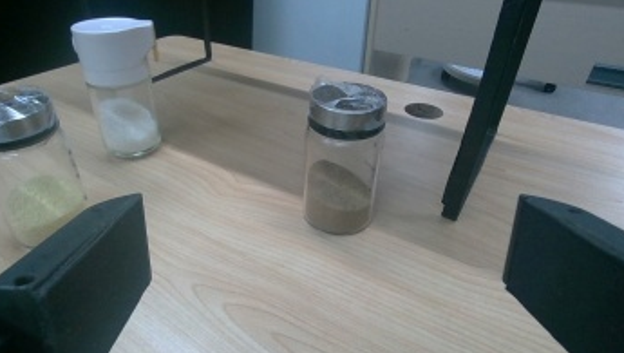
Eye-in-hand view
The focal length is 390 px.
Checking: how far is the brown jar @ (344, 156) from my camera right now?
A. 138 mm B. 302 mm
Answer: B.
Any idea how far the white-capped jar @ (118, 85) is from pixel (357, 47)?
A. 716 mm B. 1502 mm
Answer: B.
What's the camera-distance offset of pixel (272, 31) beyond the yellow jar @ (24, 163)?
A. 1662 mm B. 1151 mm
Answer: A.
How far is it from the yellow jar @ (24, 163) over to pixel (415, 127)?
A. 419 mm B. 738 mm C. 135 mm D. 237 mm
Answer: A.
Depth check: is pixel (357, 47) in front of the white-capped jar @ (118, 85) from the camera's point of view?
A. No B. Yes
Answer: A.
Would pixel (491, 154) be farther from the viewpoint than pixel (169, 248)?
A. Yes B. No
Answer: A.
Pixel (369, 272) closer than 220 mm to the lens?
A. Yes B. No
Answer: B.
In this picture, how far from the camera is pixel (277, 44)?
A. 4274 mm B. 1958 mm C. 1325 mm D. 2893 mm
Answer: B.
